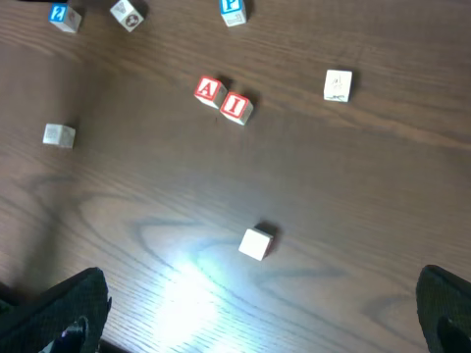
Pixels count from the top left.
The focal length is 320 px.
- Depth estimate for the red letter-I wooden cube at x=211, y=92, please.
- 0.425 m
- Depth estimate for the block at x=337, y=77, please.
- 0.393 m
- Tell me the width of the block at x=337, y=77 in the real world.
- 0.030 m
